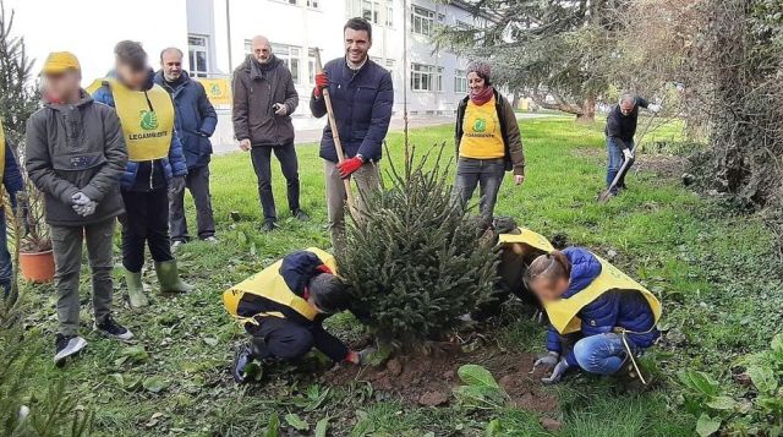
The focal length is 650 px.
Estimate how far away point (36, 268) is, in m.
5.348
